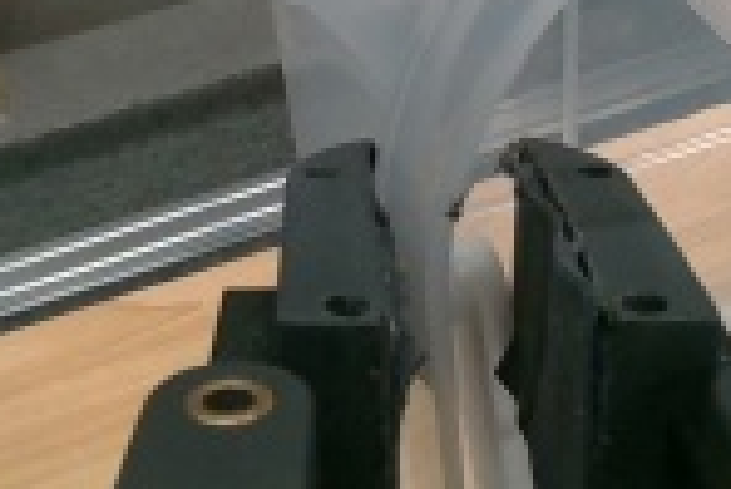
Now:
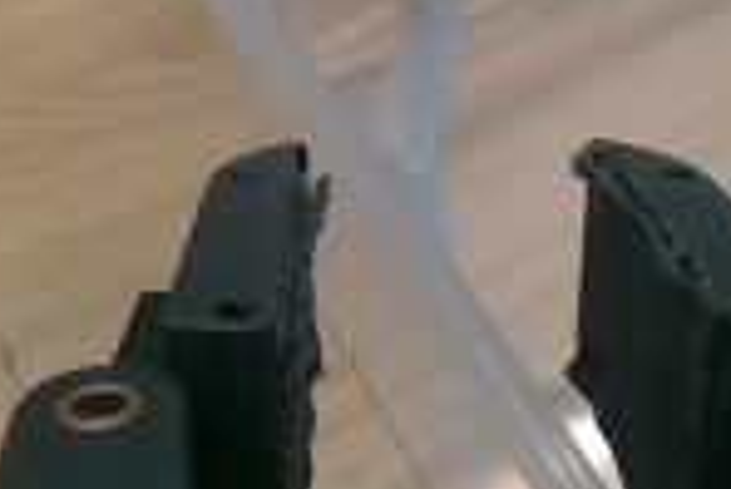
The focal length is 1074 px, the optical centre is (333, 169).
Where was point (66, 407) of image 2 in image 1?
on the gripper
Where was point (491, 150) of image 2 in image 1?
out of view
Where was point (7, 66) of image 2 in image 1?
out of view
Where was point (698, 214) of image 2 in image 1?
on the gripper
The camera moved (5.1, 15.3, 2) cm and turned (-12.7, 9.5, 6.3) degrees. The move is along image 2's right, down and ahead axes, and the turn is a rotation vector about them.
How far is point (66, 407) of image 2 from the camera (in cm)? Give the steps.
Same point in image 1: it moves with the camera, so can't triangulate
Depth by eye ≈ 7.1 cm
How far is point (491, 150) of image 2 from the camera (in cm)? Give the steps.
Same point in image 1: out of view, so can't triangulate
Depth by eye ≈ 26.5 cm
